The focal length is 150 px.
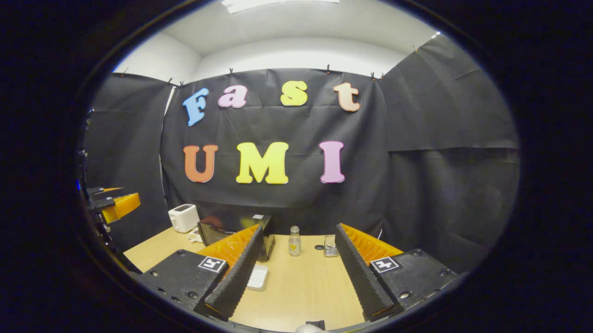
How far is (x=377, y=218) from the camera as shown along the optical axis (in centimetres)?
94.3

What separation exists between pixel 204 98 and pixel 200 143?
0.44m

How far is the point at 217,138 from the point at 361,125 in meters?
1.02

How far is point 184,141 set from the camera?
937 mm

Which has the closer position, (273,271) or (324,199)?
(273,271)

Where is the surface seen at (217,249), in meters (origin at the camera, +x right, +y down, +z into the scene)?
(-0.061, 0.070, 0.087)

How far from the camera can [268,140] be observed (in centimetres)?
97.3

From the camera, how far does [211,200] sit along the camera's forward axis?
968mm

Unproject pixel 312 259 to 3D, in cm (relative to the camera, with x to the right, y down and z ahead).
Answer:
(7.4, 50.8, 61.3)

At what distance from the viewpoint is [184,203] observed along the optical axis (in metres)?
0.97

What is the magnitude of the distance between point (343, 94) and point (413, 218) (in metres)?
1.06

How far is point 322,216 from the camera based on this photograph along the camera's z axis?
0.97 m

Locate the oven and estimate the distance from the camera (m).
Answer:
(232,229), 0.574 m

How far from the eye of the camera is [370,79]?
0.91 meters

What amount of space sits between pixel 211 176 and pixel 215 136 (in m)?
0.33

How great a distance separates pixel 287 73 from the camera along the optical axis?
931 mm

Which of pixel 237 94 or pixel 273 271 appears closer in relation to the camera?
pixel 273 271
